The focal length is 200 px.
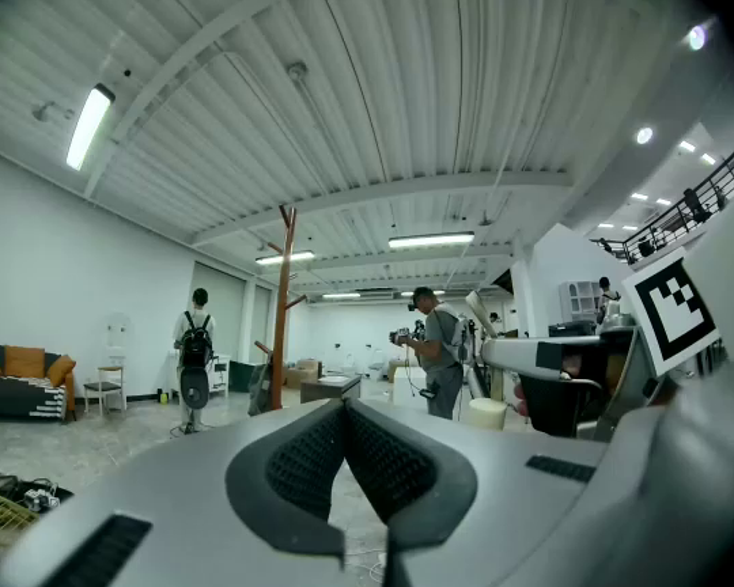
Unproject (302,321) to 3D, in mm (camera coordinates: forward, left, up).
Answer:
(6827, 2224, -967)

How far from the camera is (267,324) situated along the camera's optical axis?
242.59 inches

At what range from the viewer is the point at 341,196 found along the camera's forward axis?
99.53 inches

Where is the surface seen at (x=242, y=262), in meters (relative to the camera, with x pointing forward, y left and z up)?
(4.678, 3.166, 0.809)

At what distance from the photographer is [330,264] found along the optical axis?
4.860m

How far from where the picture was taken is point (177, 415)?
2.104m

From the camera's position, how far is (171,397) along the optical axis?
8.670ft

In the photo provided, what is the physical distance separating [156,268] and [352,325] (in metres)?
5.374

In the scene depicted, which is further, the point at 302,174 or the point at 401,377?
the point at 401,377

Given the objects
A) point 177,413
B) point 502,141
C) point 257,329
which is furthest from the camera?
point 257,329

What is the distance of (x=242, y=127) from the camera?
4.846 ft

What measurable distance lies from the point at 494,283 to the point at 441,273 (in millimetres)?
1685

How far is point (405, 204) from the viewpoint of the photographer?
2.928 m

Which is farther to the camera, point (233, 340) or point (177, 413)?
point (233, 340)

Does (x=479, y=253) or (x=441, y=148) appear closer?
(x=441, y=148)

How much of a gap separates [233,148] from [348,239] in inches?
100.79

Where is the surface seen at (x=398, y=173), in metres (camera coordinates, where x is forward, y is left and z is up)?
(2.325, -0.412, 1.467)

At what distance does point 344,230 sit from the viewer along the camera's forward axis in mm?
3623

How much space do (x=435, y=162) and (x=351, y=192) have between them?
1.092 meters

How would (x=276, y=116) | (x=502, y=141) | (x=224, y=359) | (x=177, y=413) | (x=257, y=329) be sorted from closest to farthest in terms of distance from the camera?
(x=276, y=116) → (x=502, y=141) → (x=177, y=413) → (x=224, y=359) → (x=257, y=329)

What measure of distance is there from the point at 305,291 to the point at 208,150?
5.009 m

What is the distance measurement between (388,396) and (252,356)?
4.077 meters

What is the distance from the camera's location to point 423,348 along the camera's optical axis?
5.854ft
